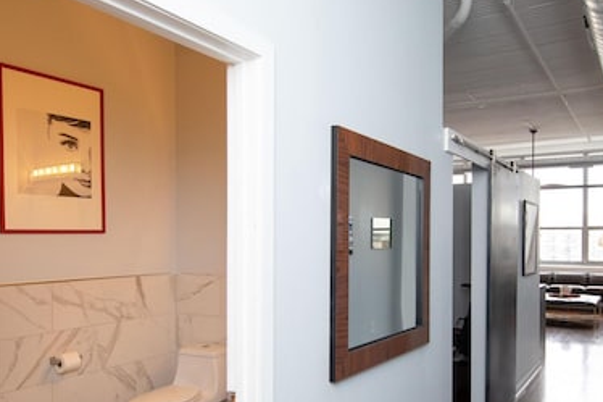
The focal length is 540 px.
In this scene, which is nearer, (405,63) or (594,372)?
(405,63)

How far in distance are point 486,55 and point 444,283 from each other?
141 inches

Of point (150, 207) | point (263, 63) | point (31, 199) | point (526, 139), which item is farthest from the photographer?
point (526, 139)

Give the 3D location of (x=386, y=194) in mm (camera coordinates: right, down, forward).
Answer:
(389, -27, 2428)

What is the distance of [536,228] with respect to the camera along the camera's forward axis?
5238mm

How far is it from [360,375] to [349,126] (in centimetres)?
103

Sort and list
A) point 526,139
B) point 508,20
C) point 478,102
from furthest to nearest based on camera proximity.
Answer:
point 526,139 → point 478,102 → point 508,20

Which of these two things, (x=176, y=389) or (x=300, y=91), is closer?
(x=300, y=91)

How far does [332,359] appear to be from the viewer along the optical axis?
2018 millimetres

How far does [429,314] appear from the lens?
282cm

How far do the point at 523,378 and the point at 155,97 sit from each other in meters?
4.01

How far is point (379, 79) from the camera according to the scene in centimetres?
245

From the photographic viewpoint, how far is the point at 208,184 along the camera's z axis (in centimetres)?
391

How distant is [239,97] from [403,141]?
3.61 feet

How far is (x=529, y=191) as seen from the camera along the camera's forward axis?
16.3 ft

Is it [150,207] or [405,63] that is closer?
[405,63]

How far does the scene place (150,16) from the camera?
148 centimetres

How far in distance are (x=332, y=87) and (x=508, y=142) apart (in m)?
9.51

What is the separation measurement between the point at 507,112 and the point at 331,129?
6838mm

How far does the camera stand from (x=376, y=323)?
7.71 feet

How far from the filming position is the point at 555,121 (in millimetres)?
8592

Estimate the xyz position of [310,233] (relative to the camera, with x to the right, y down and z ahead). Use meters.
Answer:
(0.04, 0.12, 1.96)

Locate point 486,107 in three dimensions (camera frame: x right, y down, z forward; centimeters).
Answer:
(273, -137, 784)
